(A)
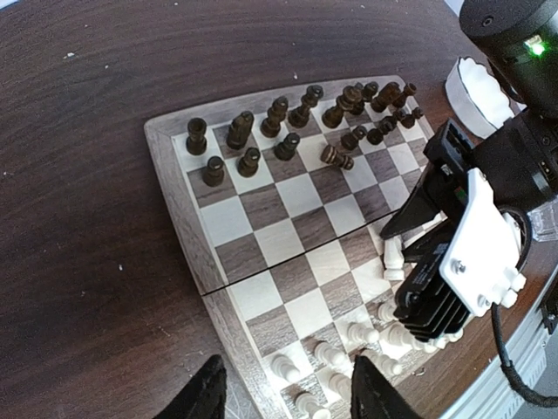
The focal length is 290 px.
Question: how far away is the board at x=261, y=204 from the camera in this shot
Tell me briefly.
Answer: About 8.6 in from the camera.

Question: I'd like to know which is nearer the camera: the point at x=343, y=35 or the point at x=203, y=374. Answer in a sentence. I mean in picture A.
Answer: It's the point at x=203, y=374.

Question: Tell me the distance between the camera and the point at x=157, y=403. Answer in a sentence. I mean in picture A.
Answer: The camera is 7.2 in from the point at x=157, y=403.

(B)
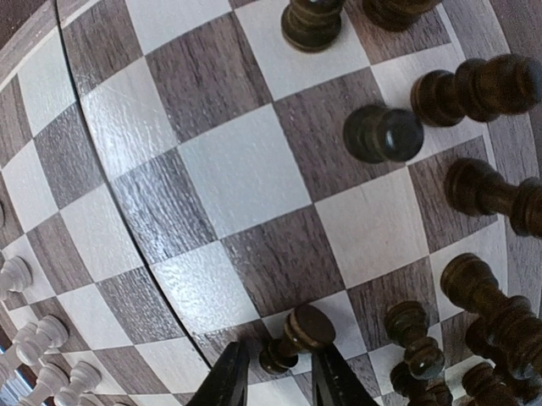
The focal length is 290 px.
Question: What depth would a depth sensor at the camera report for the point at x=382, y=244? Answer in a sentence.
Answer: It's 3.3 in away.

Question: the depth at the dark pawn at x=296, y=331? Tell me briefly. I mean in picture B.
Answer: Roughly 3.1 in.

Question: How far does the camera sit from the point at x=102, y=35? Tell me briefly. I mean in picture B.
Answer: About 2.8 in.

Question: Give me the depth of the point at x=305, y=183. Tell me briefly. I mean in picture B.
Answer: Somewhere near 3.2 in.

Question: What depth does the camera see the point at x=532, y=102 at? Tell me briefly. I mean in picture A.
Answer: About 4.0 in.

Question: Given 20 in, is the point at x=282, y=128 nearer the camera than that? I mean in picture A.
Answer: Yes.

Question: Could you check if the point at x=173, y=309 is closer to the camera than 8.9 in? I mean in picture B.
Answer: Yes.

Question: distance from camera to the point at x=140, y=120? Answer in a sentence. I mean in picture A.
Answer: I'd estimate 9.1 in.

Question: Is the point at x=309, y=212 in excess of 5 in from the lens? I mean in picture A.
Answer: Yes.

